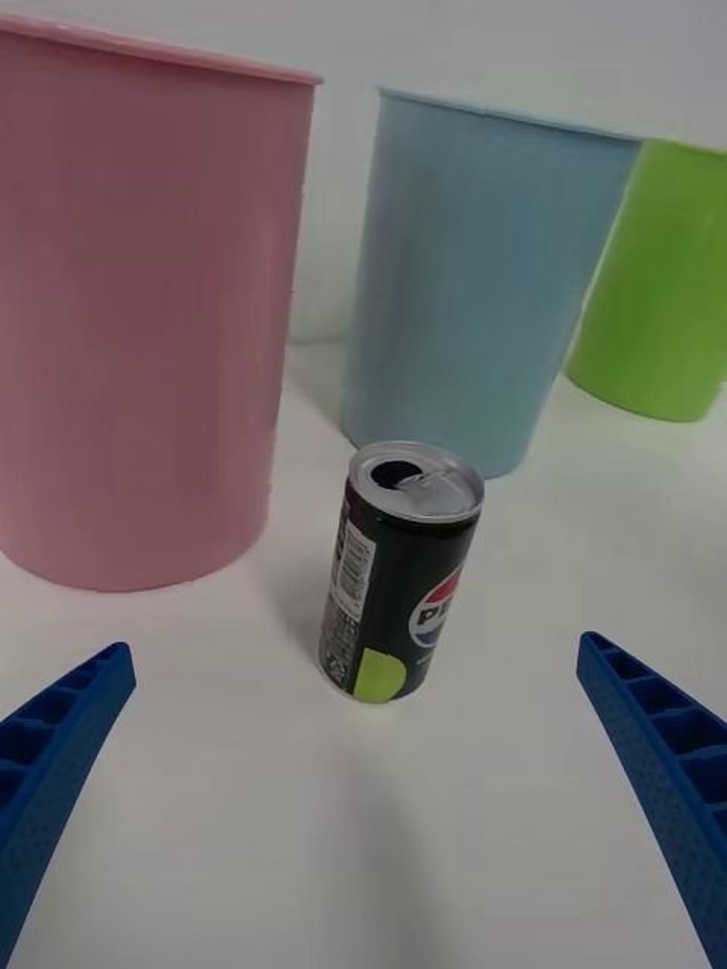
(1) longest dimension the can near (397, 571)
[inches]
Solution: Roughly 4.5 inches.
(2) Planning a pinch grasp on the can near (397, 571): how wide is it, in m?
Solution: Roughly 0.049 metres.
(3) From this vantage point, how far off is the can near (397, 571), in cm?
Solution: Roughly 21.5 centimetres.
